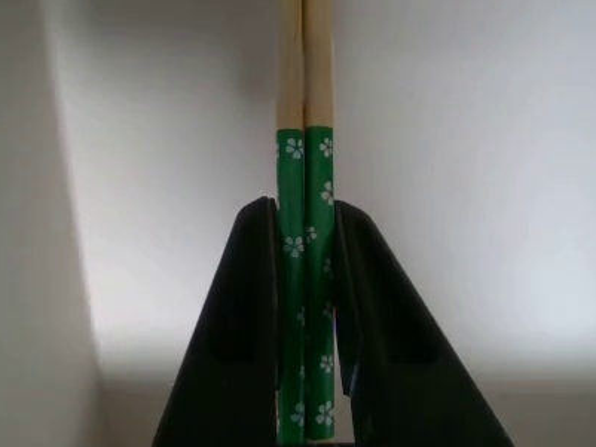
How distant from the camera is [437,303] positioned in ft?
0.76

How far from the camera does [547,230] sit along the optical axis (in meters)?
0.22

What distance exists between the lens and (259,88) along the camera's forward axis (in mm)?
191

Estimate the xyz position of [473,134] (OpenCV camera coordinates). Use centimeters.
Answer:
(7.2, -3.7, 20.6)

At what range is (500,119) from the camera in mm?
205

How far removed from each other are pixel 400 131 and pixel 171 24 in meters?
0.10

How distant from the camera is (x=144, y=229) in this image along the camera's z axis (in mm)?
209

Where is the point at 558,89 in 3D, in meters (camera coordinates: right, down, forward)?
(0.105, -0.054, 0.203)

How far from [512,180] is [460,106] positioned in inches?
1.61

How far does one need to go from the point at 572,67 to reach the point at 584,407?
172mm

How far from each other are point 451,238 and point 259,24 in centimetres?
12.2

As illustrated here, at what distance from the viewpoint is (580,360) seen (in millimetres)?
248

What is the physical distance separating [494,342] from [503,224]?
61 millimetres

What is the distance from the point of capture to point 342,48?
0.624 feet

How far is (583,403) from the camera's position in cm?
25.7

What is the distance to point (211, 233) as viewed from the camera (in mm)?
212

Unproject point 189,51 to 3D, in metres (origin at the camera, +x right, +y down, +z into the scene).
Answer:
(-0.041, -0.065, 0.182)

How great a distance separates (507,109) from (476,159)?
0.02m
